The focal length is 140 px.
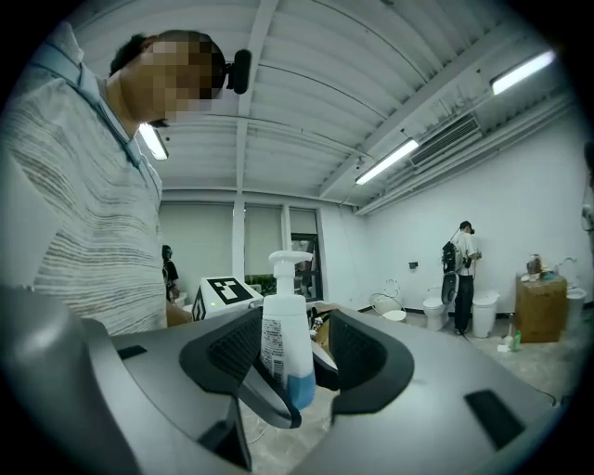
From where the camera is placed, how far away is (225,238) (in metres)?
2.484

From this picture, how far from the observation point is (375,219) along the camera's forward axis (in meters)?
3.365

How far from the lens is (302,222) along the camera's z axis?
3199mm

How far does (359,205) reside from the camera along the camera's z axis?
3.379 m

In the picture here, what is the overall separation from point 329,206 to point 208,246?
110.87 inches

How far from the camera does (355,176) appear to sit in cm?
251.5

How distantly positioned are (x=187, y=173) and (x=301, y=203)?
92.02 inches

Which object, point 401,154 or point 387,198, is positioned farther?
point 387,198

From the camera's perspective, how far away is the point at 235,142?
1610 mm

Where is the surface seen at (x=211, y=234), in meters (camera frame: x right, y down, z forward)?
(-1.584, -0.119, 2.418)

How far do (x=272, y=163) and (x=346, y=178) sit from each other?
1489 mm

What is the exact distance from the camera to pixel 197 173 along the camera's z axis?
2042 mm

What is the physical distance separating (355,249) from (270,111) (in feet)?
10.449

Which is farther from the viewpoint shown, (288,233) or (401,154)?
(288,233)

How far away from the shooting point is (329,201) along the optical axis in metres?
3.333

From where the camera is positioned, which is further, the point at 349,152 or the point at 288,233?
the point at 288,233

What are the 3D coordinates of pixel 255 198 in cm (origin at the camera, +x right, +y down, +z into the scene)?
(-78.2, -83.7, 268.6)

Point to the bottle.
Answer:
(284, 333)

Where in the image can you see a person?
(462, 277)
